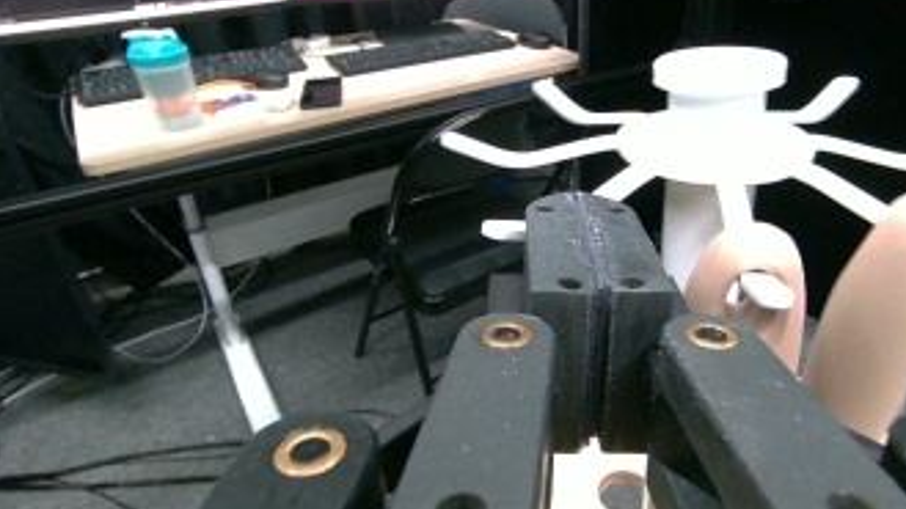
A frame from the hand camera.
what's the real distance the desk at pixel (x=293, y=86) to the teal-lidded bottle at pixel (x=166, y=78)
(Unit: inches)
Roughly 11.0 in in a straight line.
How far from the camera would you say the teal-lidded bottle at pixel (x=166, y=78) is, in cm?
Approximately 98.9 cm.
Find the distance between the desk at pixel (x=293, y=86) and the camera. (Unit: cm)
The camera is 124.2 cm from the desk at pixel (x=293, y=86).
